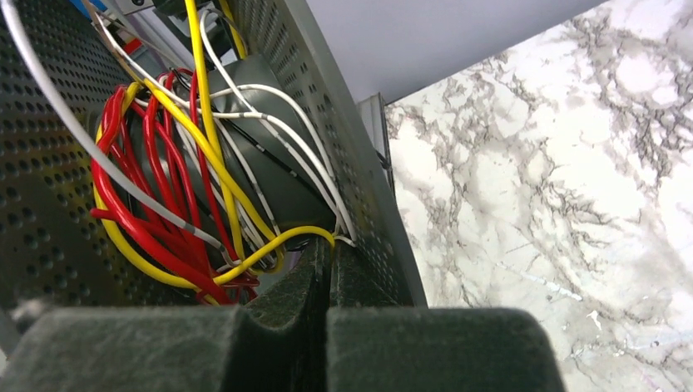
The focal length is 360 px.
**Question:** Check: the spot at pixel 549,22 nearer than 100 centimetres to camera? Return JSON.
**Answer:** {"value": true}

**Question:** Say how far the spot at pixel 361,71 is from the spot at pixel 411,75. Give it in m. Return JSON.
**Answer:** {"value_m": 0.101}

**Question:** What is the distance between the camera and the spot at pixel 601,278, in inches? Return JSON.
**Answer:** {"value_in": 13.4}

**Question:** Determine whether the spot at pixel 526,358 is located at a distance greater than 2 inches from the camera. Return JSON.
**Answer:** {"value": false}

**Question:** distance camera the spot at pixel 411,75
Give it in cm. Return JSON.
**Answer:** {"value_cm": 72.7}

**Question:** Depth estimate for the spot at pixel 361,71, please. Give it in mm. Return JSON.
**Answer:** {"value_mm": 725}

